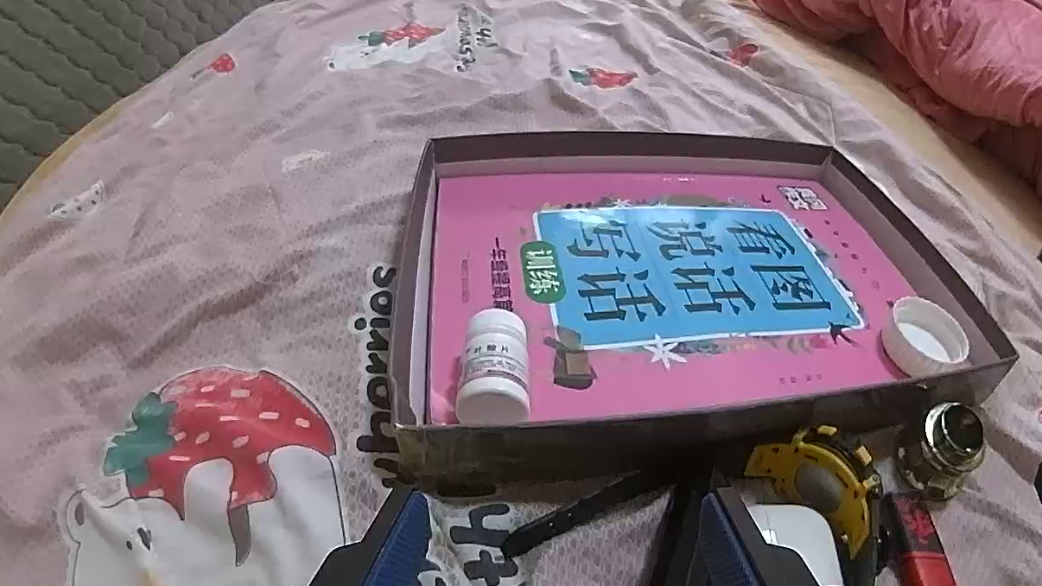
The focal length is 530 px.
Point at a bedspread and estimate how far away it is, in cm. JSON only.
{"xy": [974, 35], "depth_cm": 49.1}
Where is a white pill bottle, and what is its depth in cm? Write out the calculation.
Position in the image: (493, 383)
Edge pixels: (461, 366), (528, 366)
Size in the image = 528 − 461 = 67 px
Actual size ≈ 2.4 cm
Depth = focal length × actual size ÷ size in the image = 530 × 2.4 ÷ 67 = 19.0 cm
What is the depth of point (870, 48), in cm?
76.2
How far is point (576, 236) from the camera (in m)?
0.294
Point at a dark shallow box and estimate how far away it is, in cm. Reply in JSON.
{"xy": [556, 449], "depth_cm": 18.1}
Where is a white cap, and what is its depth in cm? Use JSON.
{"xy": [945, 347], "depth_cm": 24.3}
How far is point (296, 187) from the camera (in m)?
0.309
